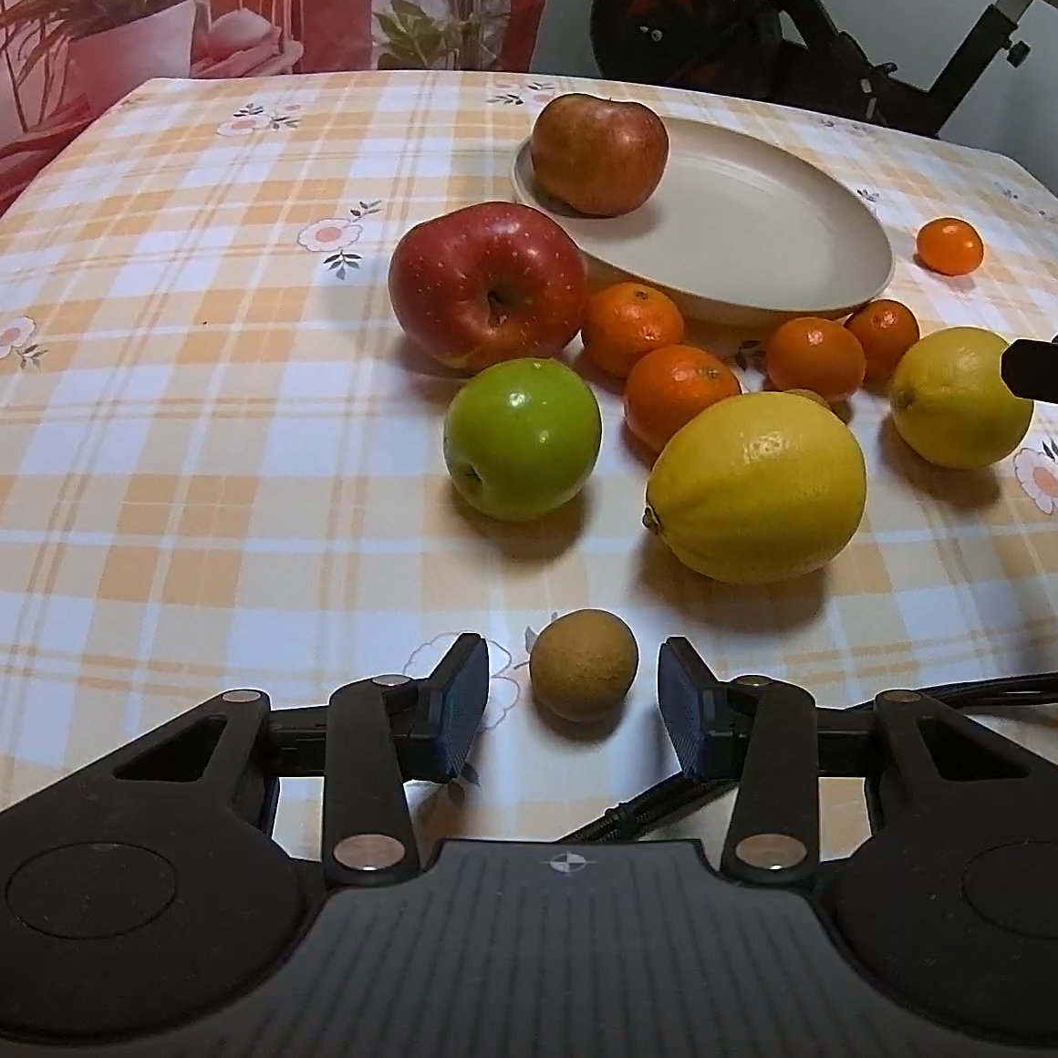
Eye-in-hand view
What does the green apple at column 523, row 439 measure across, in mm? 44 millimeters.
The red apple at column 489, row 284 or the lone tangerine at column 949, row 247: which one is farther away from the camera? The lone tangerine.
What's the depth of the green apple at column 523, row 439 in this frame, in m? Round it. 0.18 meters.
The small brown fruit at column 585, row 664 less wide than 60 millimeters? Yes.
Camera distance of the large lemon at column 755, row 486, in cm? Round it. 17 centimeters.
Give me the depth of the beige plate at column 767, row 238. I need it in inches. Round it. 13 inches.
